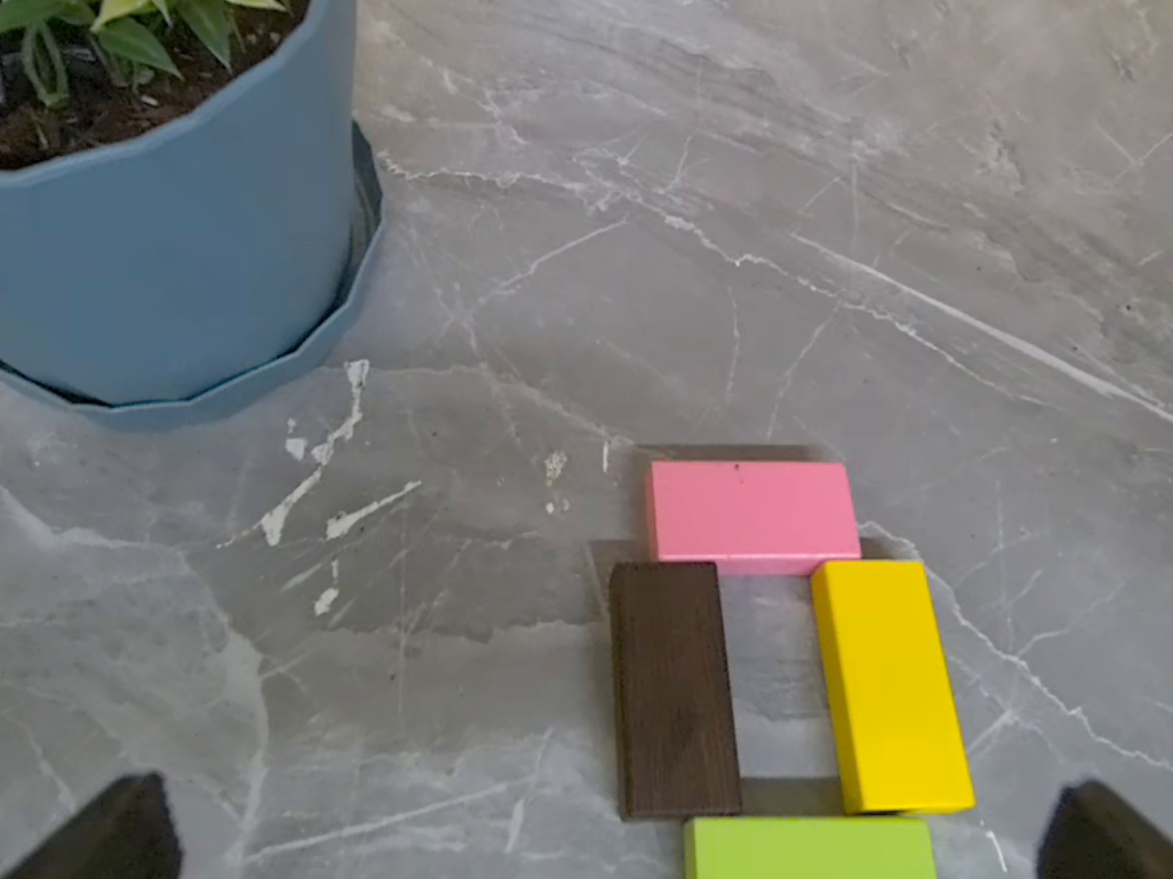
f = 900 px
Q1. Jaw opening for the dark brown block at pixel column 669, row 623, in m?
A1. 0.029 m

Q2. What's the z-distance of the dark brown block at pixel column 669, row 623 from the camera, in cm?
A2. 24.2 cm

